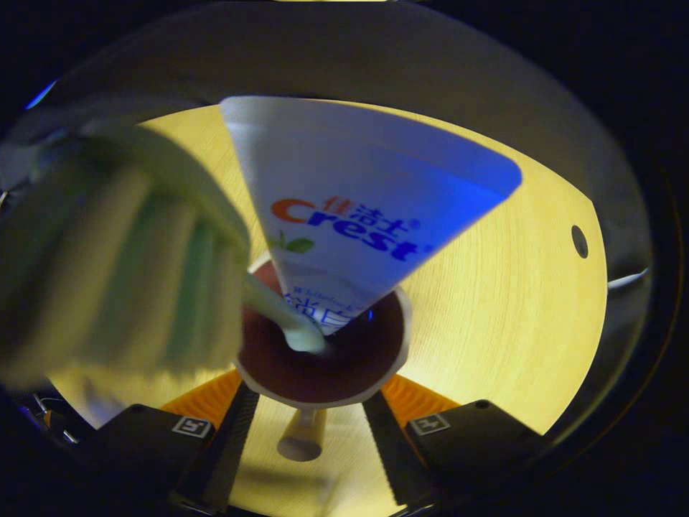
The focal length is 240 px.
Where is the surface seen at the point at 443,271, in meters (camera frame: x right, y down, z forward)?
(0.093, 0.012, 0.200)

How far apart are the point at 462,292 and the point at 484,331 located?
0.052 meters

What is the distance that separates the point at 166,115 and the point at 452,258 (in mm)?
563

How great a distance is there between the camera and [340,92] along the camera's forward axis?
23.3 cm

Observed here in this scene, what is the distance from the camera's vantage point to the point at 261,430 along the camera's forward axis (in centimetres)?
14.9

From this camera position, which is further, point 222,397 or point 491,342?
point 491,342

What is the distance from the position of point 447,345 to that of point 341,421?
122 millimetres

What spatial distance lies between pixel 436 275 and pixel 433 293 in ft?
0.061

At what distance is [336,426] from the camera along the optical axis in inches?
6.10

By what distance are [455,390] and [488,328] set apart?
0.242 ft

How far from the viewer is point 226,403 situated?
0.072m

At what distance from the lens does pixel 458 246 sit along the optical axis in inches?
8.17

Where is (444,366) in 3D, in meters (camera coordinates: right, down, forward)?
(0.095, 0.108, 0.174)

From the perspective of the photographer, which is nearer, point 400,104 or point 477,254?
point 477,254

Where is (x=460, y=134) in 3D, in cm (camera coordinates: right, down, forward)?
(17.7, -19.9, 25.6)

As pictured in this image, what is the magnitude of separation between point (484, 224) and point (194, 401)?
288 millimetres

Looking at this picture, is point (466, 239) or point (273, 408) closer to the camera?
point (273, 408)

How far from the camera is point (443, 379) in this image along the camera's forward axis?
6.69 inches

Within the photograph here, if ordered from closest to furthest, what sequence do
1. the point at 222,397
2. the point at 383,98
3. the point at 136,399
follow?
the point at 222,397 < the point at 136,399 < the point at 383,98

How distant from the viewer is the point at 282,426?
15.2 centimetres

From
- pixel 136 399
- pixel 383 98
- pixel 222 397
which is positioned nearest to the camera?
pixel 222 397

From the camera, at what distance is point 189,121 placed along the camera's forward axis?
0.261m

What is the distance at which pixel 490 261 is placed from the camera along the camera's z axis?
20.5 centimetres
